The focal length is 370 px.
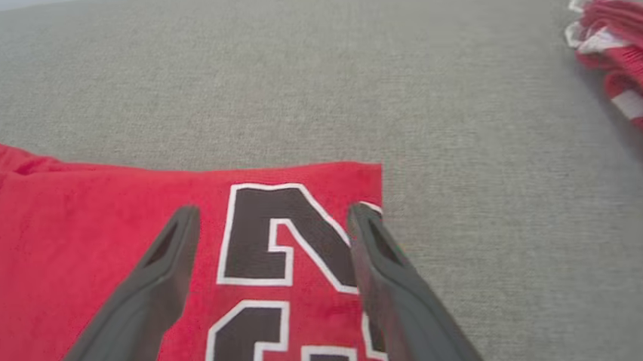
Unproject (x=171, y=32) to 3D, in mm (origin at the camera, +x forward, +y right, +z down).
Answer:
(299, -124, -122)

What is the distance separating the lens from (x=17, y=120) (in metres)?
0.238

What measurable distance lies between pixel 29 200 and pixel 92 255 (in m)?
0.046

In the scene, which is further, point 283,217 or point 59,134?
point 59,134

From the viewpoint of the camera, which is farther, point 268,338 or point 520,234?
point 520,234

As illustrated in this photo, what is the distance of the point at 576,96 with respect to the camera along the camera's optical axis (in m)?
0.231

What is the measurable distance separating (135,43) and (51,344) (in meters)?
0.245

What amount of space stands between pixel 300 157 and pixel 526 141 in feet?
0.403

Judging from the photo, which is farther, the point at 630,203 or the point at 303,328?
the point at 630,203

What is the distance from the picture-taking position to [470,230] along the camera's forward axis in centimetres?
18.2

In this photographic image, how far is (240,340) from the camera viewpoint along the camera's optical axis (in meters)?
0.124

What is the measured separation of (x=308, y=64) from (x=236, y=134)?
77 millimetres

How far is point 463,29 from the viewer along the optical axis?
0.915 ft

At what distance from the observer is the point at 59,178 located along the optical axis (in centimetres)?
16.3

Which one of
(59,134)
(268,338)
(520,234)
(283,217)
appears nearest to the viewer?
(268,338)

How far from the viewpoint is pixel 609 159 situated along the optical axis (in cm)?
20.4

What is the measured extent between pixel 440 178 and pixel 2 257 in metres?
0.213

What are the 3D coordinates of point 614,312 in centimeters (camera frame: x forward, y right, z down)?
(16.1, 12.4, 5.6)

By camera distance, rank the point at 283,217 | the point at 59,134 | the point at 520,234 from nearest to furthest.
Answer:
the point at 283,217
the point at 520,234
the point at 59,134

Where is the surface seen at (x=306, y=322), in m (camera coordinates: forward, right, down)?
(0.127, -0.005, 0.050)

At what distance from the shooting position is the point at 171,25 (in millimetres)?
308

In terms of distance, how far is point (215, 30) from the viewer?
29.7cm

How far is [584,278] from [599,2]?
6.92 inches
